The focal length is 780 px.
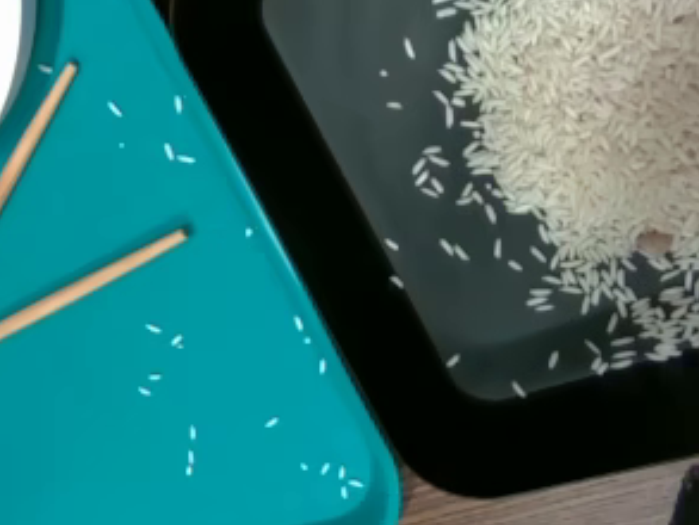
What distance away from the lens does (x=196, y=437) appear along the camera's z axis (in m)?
0.326

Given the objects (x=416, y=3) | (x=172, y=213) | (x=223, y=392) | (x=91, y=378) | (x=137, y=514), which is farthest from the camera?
(x=137, y=514)

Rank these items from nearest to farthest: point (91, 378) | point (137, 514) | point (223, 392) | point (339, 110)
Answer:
point (339, 110) → point (223, 392) → point (91, 378) → point (137, 514)

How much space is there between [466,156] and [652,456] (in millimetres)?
110

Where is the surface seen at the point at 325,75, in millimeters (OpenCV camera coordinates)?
(-8, -61, 250)

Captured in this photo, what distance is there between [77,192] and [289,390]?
114mm

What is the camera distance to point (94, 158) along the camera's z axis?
0.290 meters

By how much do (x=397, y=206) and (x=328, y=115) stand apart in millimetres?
38

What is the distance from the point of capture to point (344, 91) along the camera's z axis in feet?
0.821

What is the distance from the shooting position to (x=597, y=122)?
0.228m

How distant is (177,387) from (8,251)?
0.094 meters

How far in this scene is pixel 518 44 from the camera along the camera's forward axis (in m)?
0.227

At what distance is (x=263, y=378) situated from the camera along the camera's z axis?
0.996 ft

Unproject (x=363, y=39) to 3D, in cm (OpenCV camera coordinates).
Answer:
(0.4, -7.0, 24.2)

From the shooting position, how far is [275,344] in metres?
0.296

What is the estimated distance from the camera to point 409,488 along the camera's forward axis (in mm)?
306

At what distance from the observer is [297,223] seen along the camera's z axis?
0.266 m

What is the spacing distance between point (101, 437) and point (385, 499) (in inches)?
5.34

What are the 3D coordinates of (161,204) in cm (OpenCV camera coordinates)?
(-7.2, -2.2, 28.8)

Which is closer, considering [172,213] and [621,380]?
[621,380]

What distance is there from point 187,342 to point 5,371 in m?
0.104

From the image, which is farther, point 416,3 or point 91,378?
point 91,378

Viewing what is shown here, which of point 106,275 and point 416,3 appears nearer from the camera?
point 416,3
